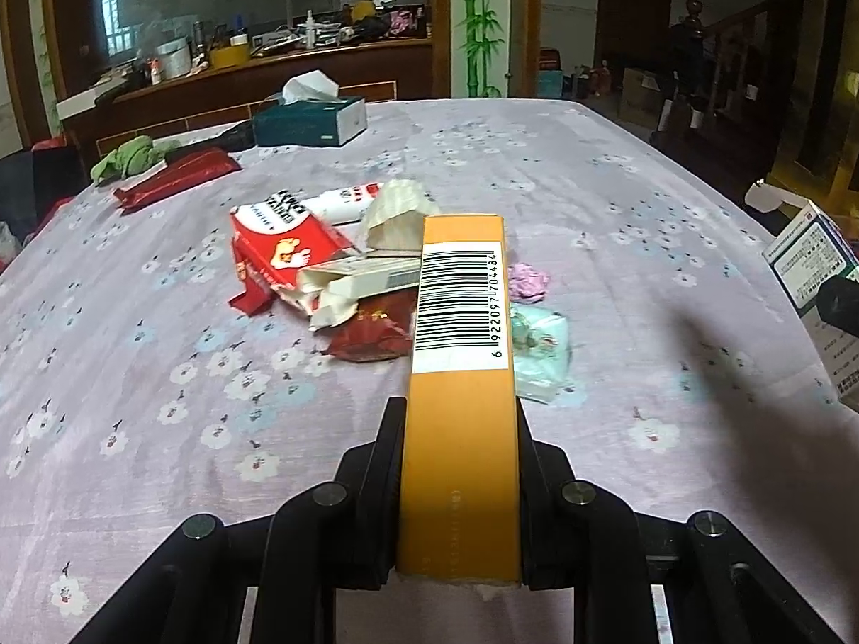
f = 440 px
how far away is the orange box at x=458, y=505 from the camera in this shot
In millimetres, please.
~79 mm

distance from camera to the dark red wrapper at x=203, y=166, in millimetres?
~480 mm

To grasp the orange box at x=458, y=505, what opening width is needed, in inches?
~0.9 in

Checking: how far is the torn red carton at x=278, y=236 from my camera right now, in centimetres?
~26.1 cm

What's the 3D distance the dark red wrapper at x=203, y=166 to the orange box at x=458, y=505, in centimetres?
~55.8 cm

